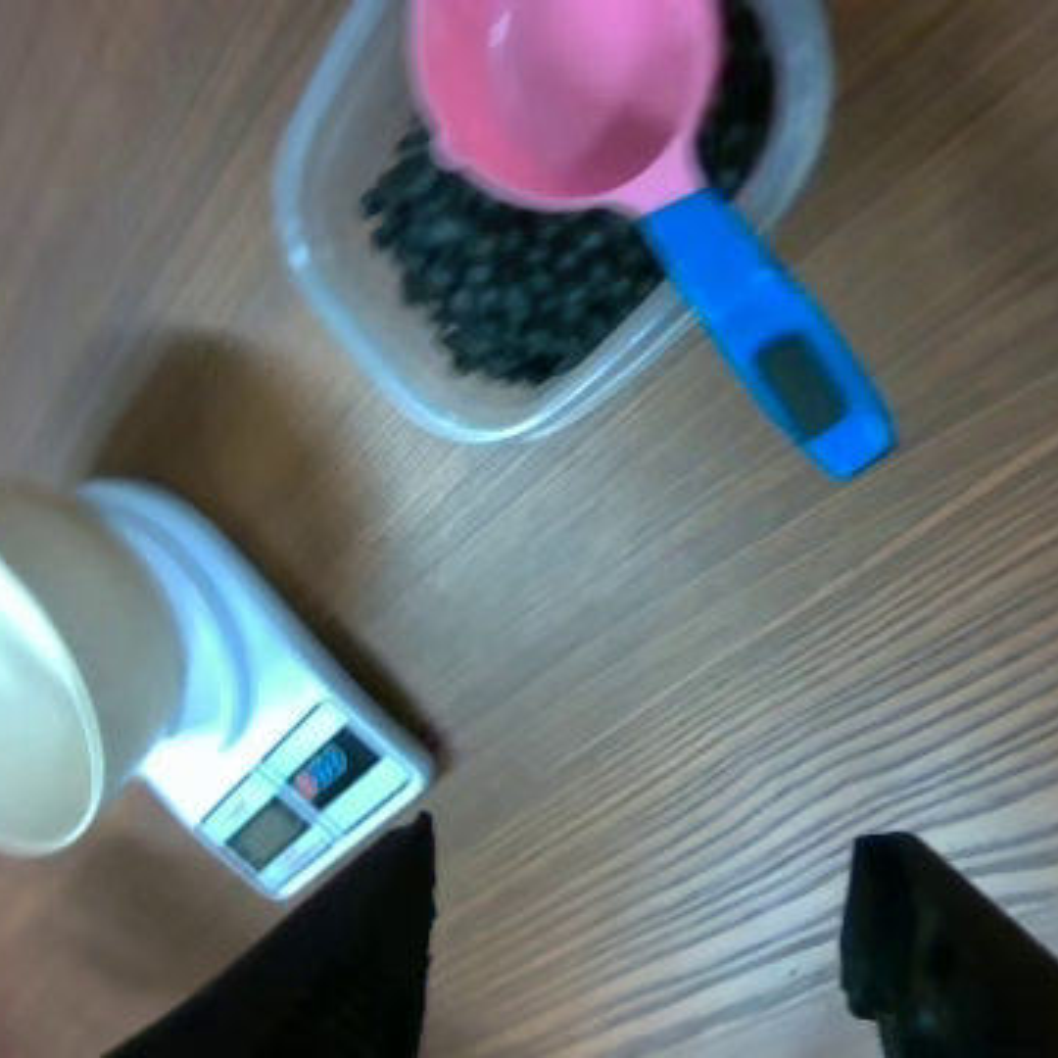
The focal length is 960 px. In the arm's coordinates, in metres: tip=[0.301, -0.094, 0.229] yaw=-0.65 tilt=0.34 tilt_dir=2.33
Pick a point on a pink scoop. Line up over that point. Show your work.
Pink scoop: pixel (562, 83)
Spot straight below the gripper: (876, 438)
Gap right in the picture ≈ -0.091 m
Gap up in the picture ≈ 0.084 m
Picture right, in the arm's axes = (cos(yaw), sin(yaw)) = (cos(-0.65), sin(-0.65)) = (0.796, -0.605)
Picture up, in the arm's axes = (-sin(yaw), cos(yaw)) = (0.605, 0.796)
Move = gap right * picture right + gap up * picture up = -0.091 * (0.796, -0.605) + 0.084 * (0.605, 0.796) = (-0.022, 0.122) m
New position = tip + move = (0.301, -0.094) + (-0.022, 0.122) = (0.279, 0.028) m
Distance to move = sqrt((-0.022)^2 + 0.122^2) = 0.124 m
Lined up to begin with (within 0.02 m)? 0.124 >= 0.02, so no
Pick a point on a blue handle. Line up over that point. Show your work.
Blue handle: pixel (765, 321)
Spot straight below the gripper: (876, 438)
Gap right in the picture ≈ -0.029 m
Gap up in the picture ≈ 0.028 m
Picture right, in the arm's axes = (cos(yaw), sin(yaw)) = (cos(-0.65), sin(-0.65)) = (0.796, -0.605)
Picture up, in the arm's axes = (-sin(yaw), cos(yaw)) = (0.605, 0.796)
Move = gap right * picture right + gap up * picture up = -0.029 * (0.796, -0.605) + 0.028 * (0.605, 0.796) = (-0.006, 0.040) m
New position = tip + move = (0.301, -0.094) + (-0.006, 0.040) = (0.295, -0.054) m
Distance to move = sqrt((-0.006)^2 + 0.040^2) = 0.040 m
Lined up to begin with (within 0.02 m)? 0.040 >= 0.02, so no
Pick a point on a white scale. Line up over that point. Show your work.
White scale: pixel (283, 768)
Spot straight below the gripper: (876, 438)
Gap right in the picture ≈ -0.270 m
Gap up in the picture ≈ -0.209 m
Picture right, in the arm's axes = (cos(yaw), sin(yaw)) = (cos(-0.65), sin(-0.65)) = (0.796, -0.605)
Picture up, in the arm's axes = (-sin(yaw), cos(yaw)) = (0.605, 0.796)
Move = gap right * picture right + gap up * picture up = -0.270 * (0.796, -0.605) + (-0.209) * (0.605, 0.796) = (-0.341, -0.003) m
New position = tip + move = (0.301, -0.094) + (-0.341, -0.003) = (-0.040, -0.097) m
Distance to move = sqrt((-0.341)^2 + (-0.003)^2) = 0.341 m
Lined up to begin with (within 0.02 m)? 0.341 >= 0.02, so no
